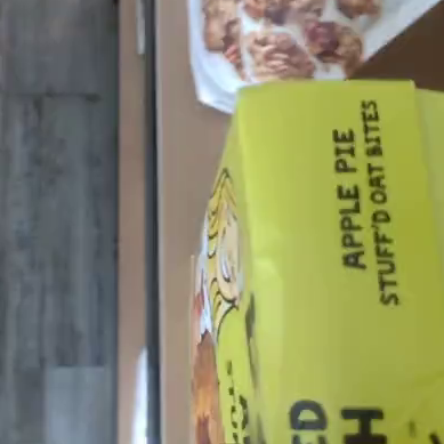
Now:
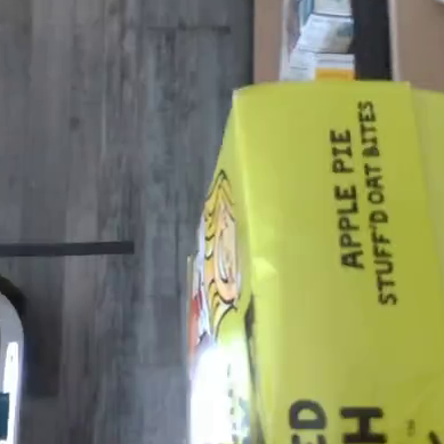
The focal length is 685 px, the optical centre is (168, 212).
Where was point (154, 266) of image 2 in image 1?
[16, 337]
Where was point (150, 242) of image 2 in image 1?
[12, 311]
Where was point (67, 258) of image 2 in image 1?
out of view
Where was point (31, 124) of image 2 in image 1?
out of view
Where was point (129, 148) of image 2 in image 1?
out of view
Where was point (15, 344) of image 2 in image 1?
out of view
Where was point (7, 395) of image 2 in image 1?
out of view
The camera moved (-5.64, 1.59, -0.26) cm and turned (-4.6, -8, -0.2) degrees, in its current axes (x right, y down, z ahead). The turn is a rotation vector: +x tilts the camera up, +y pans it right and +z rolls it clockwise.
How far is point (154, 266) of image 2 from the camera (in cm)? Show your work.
In image 1: (16, 337)
Lens distortion: small
Without the rotation = (16, 337) rotated by (4.6, 8, 0.2) degrees = (115, 278)
Parallax in x = 115 - 154 = -39 px
Pixels from centre = 115 - 168 = -53 px
Depth = (focal length * move right - pixels from centre * move ahead) / parallax = (685 * (-5.64) - (-53) * (-0.26)) / (-39) = (-3863.4 - 13.78) / (-39) = -3877.18 / (-39) = 99.4 cm
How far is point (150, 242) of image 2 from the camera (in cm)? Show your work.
In image 1: (12, 311)
Lens distortion: small
Without the rotation = (12, 311) rotated by (4.6, 8, 0.2) degrees = (111, 253)
Parallax in x = 111 - 150 = -39 px
Pixels from centre = 111 - 168 = -57 px
Depth = (focal length * move right - pixels from centre * move ahead) / parallax = (685 * (-5.64) - (-57) * (-0.26)) / (-39) = (-3863.4 - 14.82) / (-39) = -3878.22 / (-39) = 99.4 cm
